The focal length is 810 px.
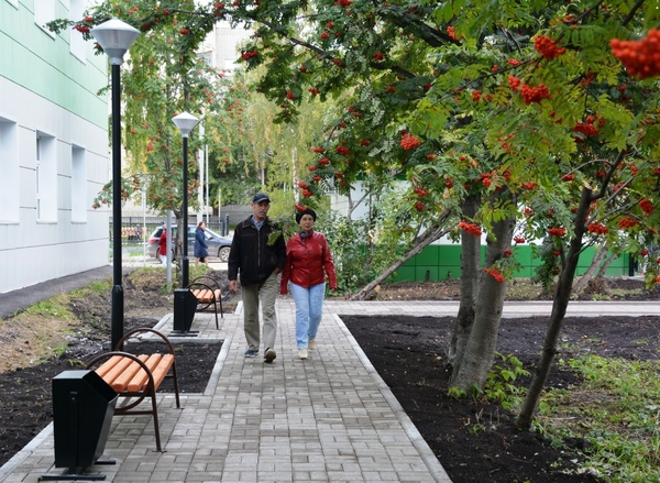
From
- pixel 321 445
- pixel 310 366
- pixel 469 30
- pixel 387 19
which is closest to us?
pixel 469 30

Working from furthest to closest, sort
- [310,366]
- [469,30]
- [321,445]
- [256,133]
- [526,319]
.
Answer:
1. [256,133]
2. [526,319]
3. [310,366]
4. [321,445]
5. [469,30]

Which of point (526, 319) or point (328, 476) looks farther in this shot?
point (526, 319)

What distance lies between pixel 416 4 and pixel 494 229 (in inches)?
92.2

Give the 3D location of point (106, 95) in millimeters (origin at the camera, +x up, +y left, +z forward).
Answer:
(4131, 6321, 22750)

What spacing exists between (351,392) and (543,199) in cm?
272

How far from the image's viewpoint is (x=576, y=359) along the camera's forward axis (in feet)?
35.6

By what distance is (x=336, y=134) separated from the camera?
9609mm

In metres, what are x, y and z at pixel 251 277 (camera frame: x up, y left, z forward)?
(-0.44, 0.95, 9.74)

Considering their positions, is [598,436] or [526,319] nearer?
[598,436]

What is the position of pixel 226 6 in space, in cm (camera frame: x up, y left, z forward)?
(268, 118, 918)

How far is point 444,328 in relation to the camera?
13.8 metres

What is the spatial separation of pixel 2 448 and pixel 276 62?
17.9 feet

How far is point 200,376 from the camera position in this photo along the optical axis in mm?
9086

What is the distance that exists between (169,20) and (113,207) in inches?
115

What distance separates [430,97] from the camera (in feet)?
17.8

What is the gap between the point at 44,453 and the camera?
5.77 m

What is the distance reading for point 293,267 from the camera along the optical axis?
10.0m

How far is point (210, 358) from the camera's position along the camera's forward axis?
10.3 metres

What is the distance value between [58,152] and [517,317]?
421 inches

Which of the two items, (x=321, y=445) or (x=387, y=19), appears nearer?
(x=321, y=445)

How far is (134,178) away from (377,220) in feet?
21.0

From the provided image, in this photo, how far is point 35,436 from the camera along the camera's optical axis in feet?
20.8
